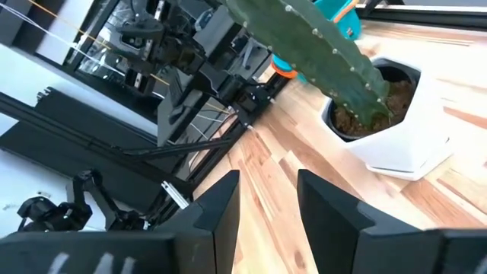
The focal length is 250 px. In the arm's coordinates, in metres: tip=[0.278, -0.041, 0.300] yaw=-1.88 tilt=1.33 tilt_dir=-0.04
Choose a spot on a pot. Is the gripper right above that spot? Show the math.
Pot: at (401, 151)
Where the gripper would land: below the image
Offset right in the image ≈ 0.032 m
Offset up in the image ≈ 0.147 m
Image right, in the arm's axes = (cos(yaw), sin(yaw)) = (cos(-1.88), sin(-1.88)) = (-0.304, -0.953)
Image up, in the arm's axes = (-sin(yaw), cos(yaw)) = (0.953, -0.304)
Move = offset right × image right + offset up × image up = 0.032 × (-0.304, -0.953) + 0.147 × (0.953, -0.304) = (0.130, -0.075) m
Target = tip + move = (0.278, -0.041) + (0.130, -0.075) = (0.408, -0.116) m
Length of the move = √(0.130² + (-0.075)²) = 0.150 m
Lined up (within 0.02 m)? 0.150 ≥ 0.02, so no
